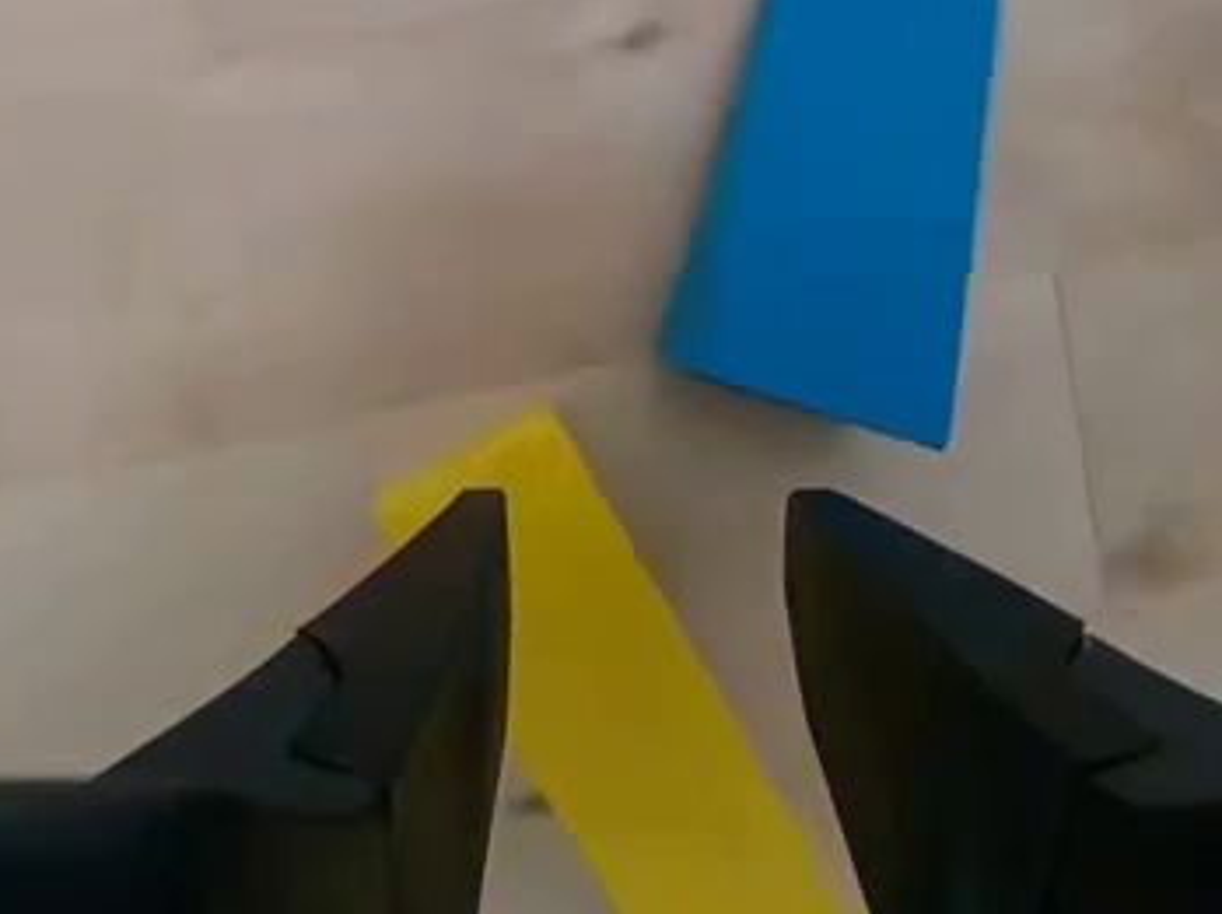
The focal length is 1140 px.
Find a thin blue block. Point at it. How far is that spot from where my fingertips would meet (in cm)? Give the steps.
Where the fingertips would meet: at (636, 553), depth ≈ 11.0 cm
Thin blue block: at (814, 323), depth ≈ 12.9 cm
Forward = object depth - fingertip depth = 12.9 - 11.0 = 1.9 cm
Right of the fingertips ≈ 2.2 cm
Down from the fingertips ≈ -2.3 cm
Distance = √(forward² + right² + down²) = √(1.9² + 2.2² + (-2.3)²) = 3.7 cm
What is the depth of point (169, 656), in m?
0.145
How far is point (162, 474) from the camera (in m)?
0.143
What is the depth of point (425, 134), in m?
0.142
